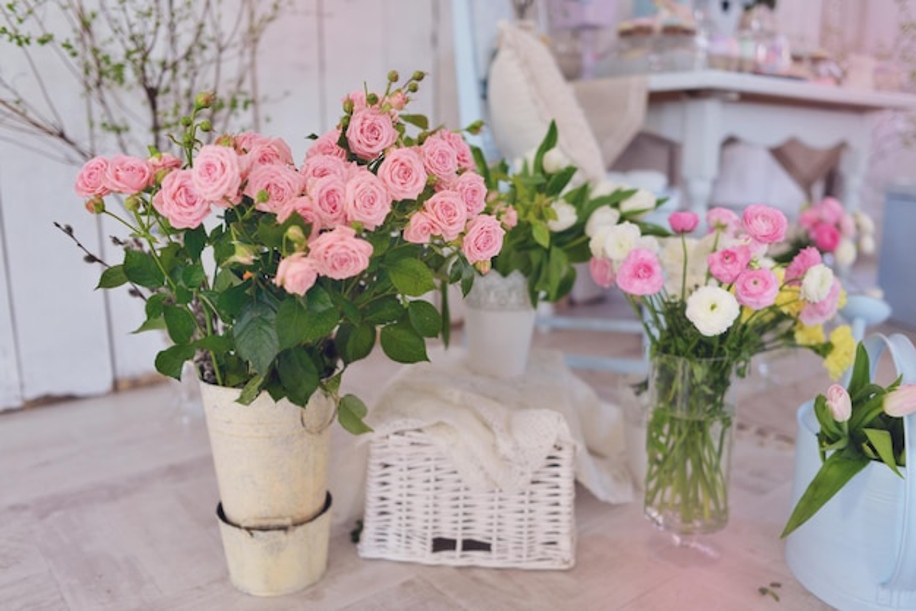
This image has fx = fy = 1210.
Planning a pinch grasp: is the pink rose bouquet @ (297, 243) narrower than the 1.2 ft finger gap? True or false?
False
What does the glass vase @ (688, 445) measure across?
0.4 ft
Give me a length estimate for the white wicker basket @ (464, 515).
1.0 ft
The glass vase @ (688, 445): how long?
0.9 ft
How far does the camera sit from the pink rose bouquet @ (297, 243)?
4.8 ft
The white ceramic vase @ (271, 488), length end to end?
0.9 ft
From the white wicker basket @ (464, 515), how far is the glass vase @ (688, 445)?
1.2 ft
